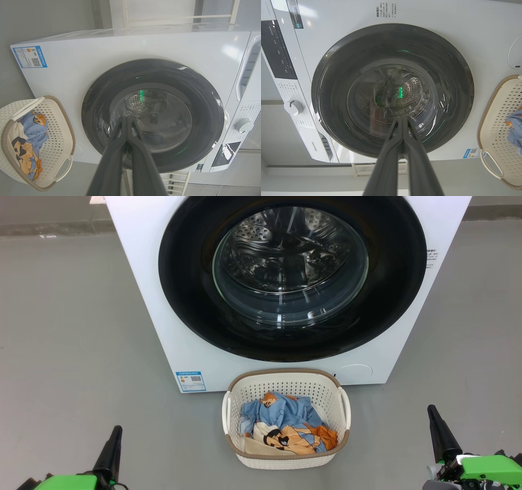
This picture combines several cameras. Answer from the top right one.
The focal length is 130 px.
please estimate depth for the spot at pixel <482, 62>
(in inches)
Estimated at 13.8 inches.
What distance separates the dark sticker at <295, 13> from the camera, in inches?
Depth: 11.7 inches.
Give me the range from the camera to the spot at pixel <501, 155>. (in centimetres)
Around 40.2 centimetres.
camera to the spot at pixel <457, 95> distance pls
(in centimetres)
Its depth is about 36.3 centimetres.
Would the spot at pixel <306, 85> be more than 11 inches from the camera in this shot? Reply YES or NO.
YES
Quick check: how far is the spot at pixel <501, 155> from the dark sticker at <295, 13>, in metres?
They're about 0.684 metres apart.
